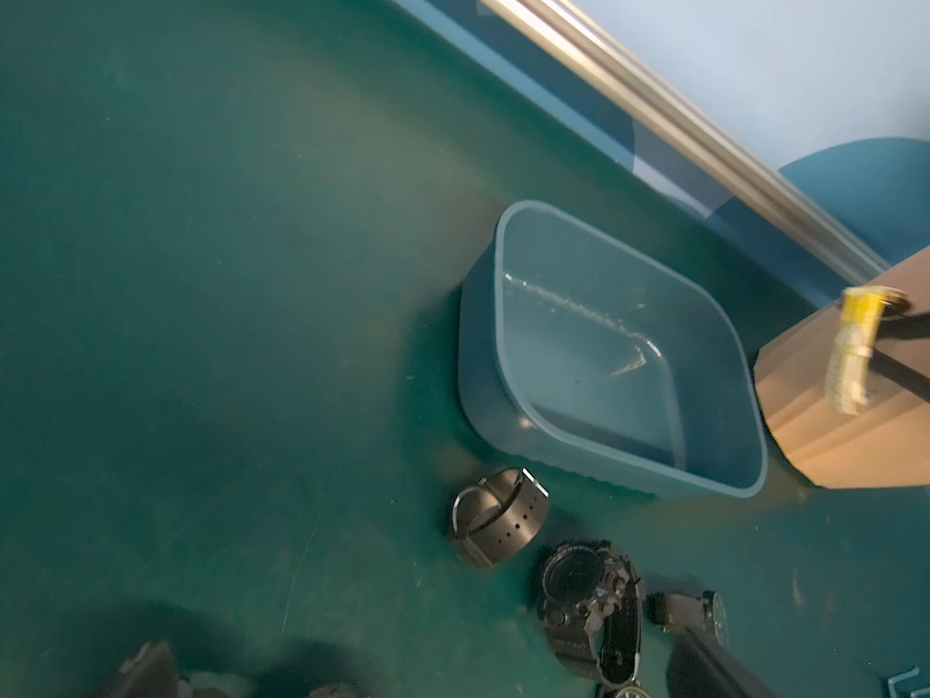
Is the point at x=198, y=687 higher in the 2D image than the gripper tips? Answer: No
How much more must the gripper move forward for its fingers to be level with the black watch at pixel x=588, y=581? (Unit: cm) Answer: 12.8cm
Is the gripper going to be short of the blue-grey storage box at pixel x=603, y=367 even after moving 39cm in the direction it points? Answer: No
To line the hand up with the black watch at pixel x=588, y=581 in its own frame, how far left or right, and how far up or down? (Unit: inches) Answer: Right by 3.6in / down by 5.7in
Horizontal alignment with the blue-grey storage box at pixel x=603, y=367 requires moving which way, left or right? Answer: Right
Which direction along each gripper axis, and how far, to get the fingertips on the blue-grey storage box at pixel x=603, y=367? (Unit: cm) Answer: Right by 14.2cm / down by 10.2cm / forward by 27.8cm
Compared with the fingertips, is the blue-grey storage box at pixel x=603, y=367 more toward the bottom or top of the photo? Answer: Top
